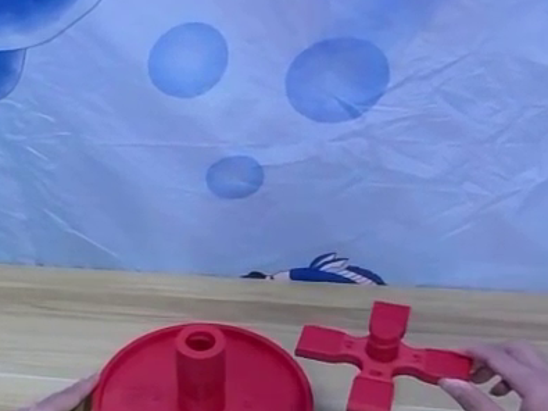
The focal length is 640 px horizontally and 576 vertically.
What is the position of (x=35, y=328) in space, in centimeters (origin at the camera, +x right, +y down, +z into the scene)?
(-25.5, 14.7, 65.4)

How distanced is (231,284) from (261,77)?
0.864 ft

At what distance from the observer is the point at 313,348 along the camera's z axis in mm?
527

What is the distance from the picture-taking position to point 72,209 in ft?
2.303

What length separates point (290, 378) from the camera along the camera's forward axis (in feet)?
1.967

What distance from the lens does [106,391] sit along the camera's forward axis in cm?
57.3

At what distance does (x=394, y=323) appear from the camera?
533 mm

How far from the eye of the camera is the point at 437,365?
1.662 ft

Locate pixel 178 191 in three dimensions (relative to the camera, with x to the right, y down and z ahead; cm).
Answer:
(-10.1, -1.6, 67.7)

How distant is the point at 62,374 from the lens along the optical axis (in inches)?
23.58

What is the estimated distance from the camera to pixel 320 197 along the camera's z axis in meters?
0.678

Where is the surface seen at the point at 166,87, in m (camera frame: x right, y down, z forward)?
(-0.101, -0.122, 0.605)

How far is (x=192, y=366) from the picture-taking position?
1.710 ft
